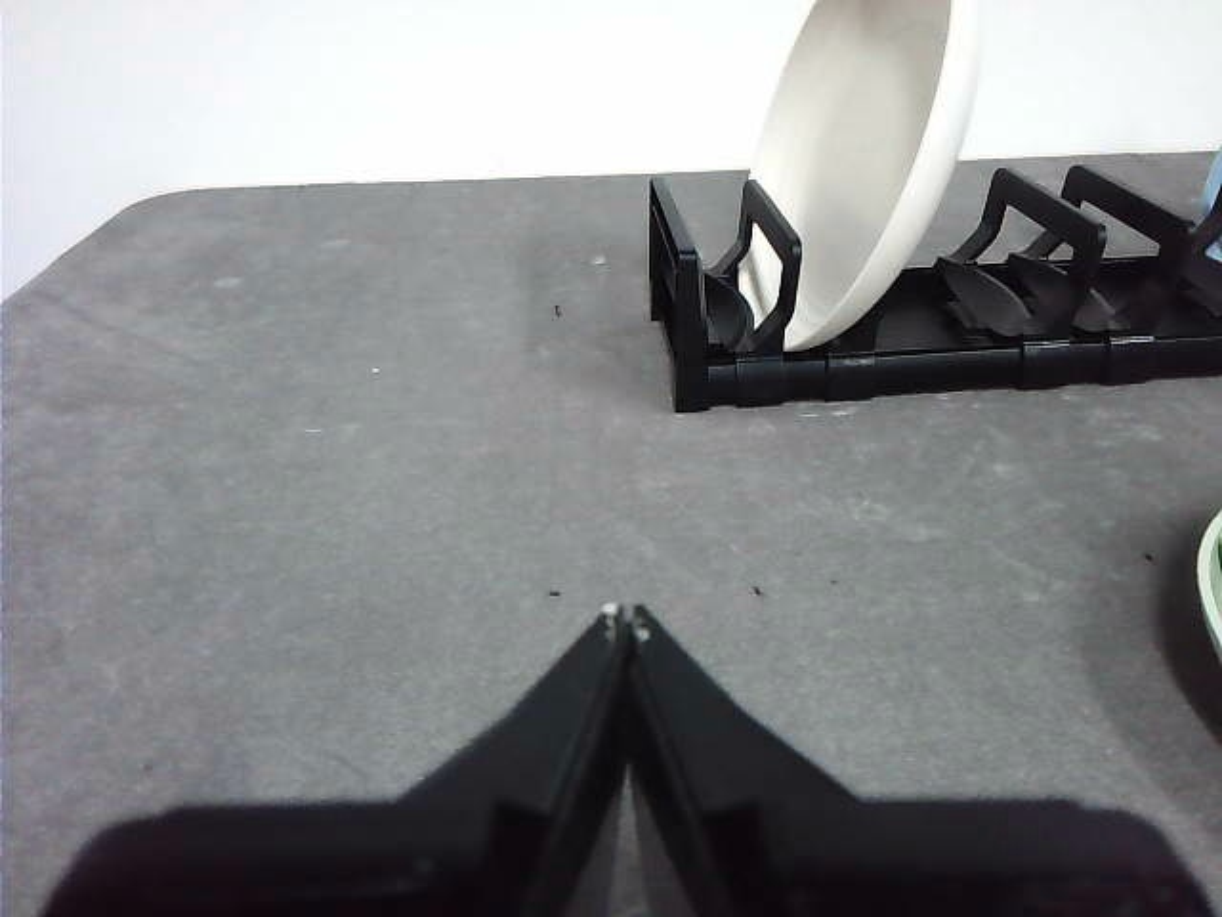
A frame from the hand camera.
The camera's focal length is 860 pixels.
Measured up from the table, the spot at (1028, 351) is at 1.9 cm.
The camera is 21.7 cm above the table.
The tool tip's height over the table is 12.3 cm.
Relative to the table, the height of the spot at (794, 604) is 0.0 cm.
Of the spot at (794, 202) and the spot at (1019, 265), the spot at (1019, 265) is lower.
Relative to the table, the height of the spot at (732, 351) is 2.3 cm.
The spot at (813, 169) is 8.3 cm above the table.
